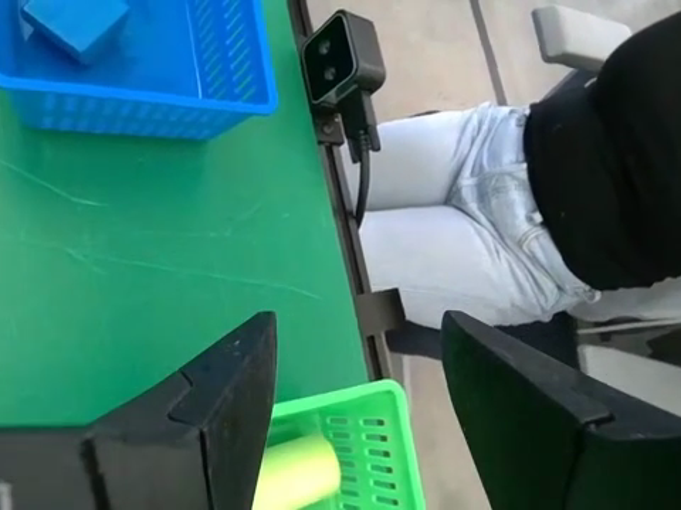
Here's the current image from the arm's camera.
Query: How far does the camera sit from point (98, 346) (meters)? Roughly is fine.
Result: 0.19
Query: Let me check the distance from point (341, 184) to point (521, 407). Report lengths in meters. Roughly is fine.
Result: 0.24
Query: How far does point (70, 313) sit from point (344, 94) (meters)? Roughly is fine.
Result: 0.19
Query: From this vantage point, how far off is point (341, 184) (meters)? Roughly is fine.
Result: 0.30
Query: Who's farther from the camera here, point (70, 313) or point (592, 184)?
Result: point (592, 184)
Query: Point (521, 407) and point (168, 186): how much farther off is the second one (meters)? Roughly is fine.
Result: 0.16
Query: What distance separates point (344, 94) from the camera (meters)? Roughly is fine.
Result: 0.28
